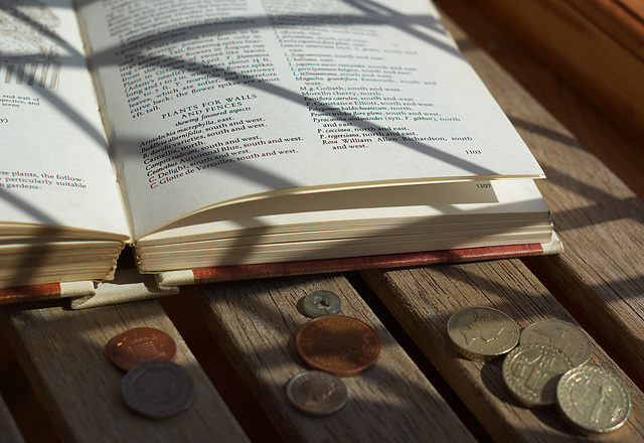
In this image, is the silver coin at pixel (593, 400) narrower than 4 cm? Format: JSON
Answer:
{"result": true}
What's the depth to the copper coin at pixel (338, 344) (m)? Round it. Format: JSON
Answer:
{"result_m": 0.34}
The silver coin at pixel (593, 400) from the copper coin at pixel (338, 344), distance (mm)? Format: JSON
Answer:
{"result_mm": 77}
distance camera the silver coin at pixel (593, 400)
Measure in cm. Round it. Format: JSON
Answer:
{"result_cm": 32}
